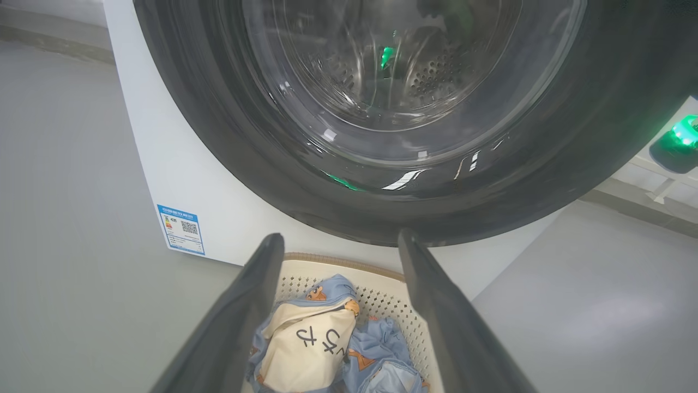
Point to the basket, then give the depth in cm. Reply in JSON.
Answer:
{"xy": [381, 297], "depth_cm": 46.4}

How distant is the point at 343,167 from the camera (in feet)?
1.078

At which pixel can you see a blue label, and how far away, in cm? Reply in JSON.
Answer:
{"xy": [181, 229], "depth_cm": 46.1}

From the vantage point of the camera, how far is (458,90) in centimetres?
30.7

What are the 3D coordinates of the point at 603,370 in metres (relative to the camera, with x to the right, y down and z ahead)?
(0.567, 0.356, 0.566)

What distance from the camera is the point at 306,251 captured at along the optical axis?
0.463 metres

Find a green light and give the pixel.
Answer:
[682, 136]

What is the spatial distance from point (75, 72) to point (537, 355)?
1.727 metres

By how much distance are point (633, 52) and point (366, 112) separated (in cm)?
25.3

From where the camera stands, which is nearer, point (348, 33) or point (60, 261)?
point (348, 33)

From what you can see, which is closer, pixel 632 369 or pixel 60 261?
pixel 60 261

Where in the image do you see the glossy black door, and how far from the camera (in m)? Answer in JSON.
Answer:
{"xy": [491, 180], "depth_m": 0.302}

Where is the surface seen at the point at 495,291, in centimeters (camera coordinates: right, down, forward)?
(36.4, 20.2, 66.3)

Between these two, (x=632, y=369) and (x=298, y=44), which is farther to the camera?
(x=632, y=369)

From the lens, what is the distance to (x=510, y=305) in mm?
644

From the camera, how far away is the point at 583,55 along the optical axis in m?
0.228

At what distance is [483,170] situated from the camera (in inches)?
11.99

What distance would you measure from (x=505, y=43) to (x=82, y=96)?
1.229 metres

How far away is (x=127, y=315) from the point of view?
422mm

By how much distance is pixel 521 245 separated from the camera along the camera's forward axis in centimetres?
41.0

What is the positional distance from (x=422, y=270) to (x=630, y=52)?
29.2 centimetres
